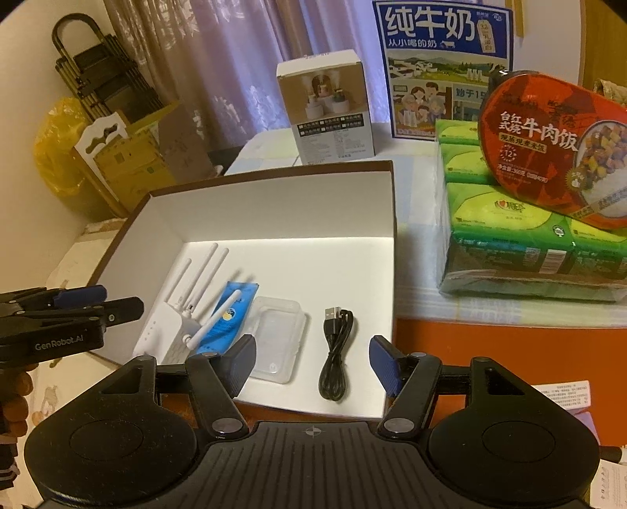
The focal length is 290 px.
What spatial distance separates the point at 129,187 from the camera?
3.431ft

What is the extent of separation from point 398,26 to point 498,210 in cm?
34.8

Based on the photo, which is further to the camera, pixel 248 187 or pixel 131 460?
pixel 248 187

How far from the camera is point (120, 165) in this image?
961mm

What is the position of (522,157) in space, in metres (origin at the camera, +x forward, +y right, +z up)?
(0.210, 0.197, 0.106)

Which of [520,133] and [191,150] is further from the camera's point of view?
[191,150]

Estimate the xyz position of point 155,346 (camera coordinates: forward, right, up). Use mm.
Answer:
(294, -180, -87)

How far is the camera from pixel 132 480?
0.035 meters

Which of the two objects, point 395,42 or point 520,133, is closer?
point 520,133

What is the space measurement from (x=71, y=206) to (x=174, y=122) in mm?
824

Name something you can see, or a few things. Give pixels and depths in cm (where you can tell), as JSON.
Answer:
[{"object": "blue packet", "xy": [231, 309], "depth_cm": 34.9}, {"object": "clear plastic case", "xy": [276, 341]}, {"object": "blue milk carton", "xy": [443, 67], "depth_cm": 36.2}, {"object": "red beef-rice bowl", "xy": [557, 153]}, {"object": "white product carton", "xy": [325, 110], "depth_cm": 42.0}, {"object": "coiled black USB cable", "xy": [335, 352]}]

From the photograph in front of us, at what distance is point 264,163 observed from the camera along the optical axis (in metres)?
0.556

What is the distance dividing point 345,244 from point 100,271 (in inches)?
12.69

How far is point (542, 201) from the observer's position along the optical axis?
0.720 feet

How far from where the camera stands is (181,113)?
0.984 m

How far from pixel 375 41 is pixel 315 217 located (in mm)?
1202

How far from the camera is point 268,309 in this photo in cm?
34.5

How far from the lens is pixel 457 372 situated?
0.083 metres
